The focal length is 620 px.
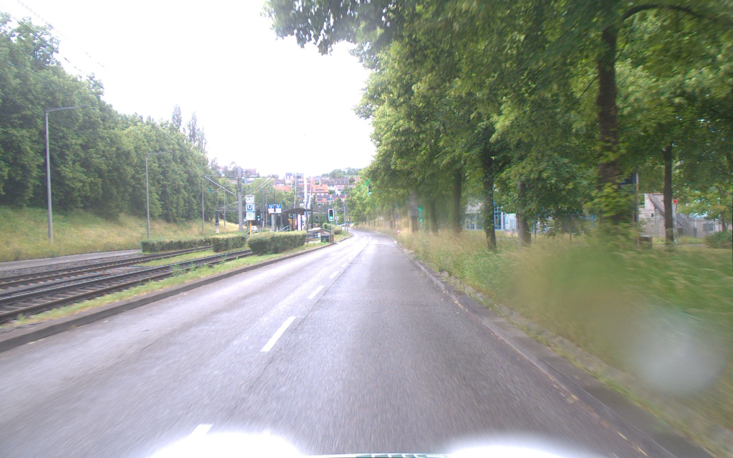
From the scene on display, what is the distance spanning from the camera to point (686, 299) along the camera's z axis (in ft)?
17.5

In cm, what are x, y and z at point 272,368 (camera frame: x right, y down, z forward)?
(-115, 156, 702)

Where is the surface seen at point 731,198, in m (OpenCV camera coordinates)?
(23.64, -1.70, 40.57)

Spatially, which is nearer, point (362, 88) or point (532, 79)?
point (532, 79)

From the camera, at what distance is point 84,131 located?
217 ft

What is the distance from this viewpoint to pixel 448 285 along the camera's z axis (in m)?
16.3

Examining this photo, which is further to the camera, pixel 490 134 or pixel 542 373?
pixel 490 134

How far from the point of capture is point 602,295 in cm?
657

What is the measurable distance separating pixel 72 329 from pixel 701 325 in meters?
8.55

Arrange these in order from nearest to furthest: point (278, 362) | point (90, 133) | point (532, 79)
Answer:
1. point (278, 362)
2. point (532, 79)
3. point (90, 133)

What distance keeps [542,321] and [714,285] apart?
361cm

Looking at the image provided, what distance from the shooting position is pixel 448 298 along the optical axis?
47.6 ft

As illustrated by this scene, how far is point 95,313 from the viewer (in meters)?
10.6

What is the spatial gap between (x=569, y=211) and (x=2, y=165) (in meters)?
46.1

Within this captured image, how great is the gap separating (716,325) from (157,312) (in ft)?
32.7

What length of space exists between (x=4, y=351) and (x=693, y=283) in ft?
25.6

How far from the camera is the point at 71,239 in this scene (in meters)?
53.5

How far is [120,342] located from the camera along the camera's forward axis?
28.5 ft

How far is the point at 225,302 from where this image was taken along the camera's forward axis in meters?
13.6

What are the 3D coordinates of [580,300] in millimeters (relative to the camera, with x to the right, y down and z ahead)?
(2388, 818, 7067)

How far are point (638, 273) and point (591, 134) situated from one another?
12.2 metres

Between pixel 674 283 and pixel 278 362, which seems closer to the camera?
pixel 674 283

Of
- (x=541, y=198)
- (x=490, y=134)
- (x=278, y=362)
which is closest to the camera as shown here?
(x=278, y=362)
